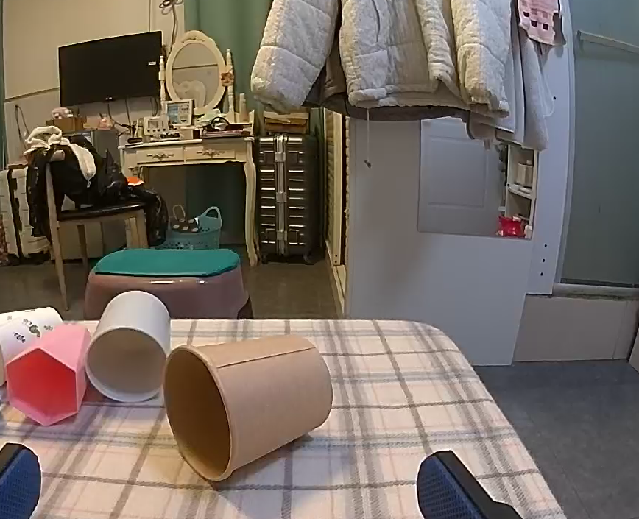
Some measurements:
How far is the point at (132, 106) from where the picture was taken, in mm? 2646 millimeters
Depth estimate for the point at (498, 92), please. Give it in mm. 974 millimeters
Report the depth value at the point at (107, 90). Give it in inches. 101.8 inches
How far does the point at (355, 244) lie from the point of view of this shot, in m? 1.326 meters
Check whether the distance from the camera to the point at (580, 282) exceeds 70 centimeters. Yes
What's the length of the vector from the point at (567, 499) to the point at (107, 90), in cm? 309.7 centimeters
